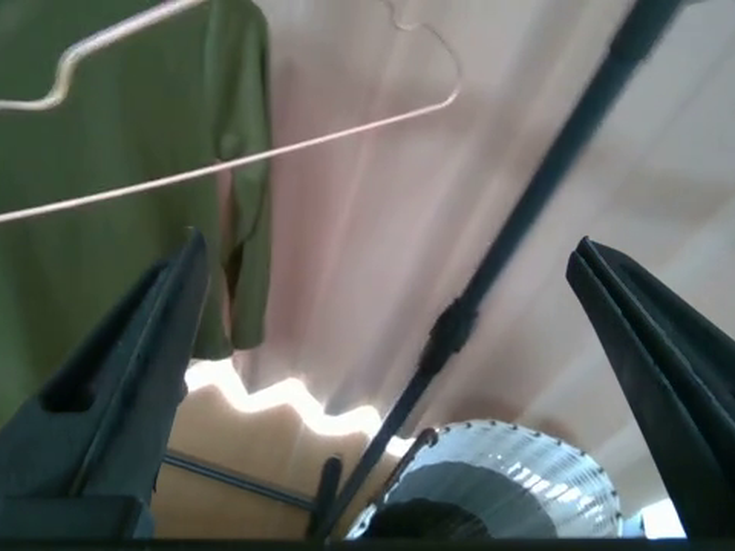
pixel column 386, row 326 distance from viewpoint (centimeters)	92
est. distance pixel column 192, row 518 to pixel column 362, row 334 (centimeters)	51
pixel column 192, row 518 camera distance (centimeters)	99
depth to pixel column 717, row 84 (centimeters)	53
